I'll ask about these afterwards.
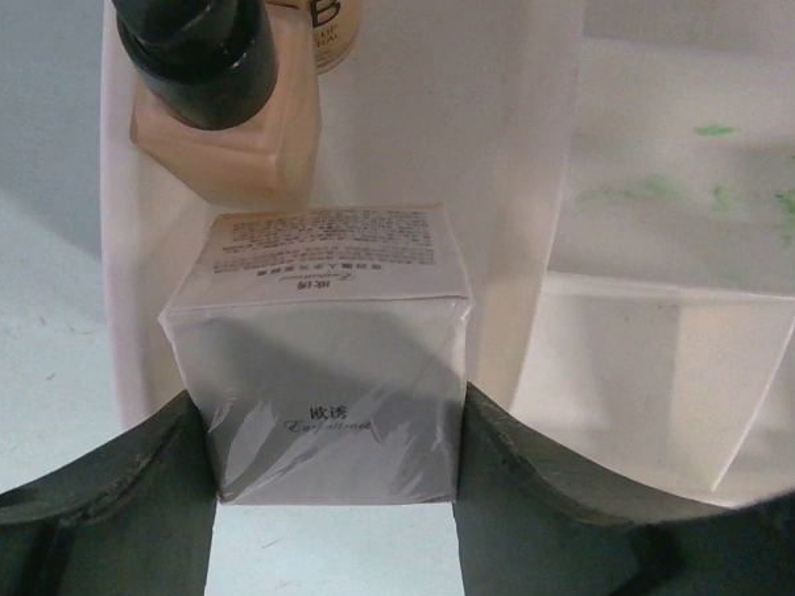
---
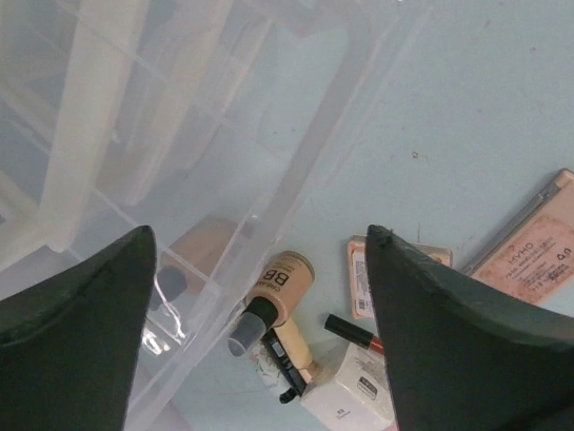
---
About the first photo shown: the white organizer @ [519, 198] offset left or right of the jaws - 1.9in to the right.
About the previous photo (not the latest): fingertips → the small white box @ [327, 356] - 1.7in.
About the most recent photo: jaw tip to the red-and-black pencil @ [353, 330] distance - 9.9in.
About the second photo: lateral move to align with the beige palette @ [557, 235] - 6.6in to the right.
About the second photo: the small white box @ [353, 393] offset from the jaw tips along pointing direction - 0.4in.
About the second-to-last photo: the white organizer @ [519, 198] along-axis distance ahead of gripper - 1.5in.
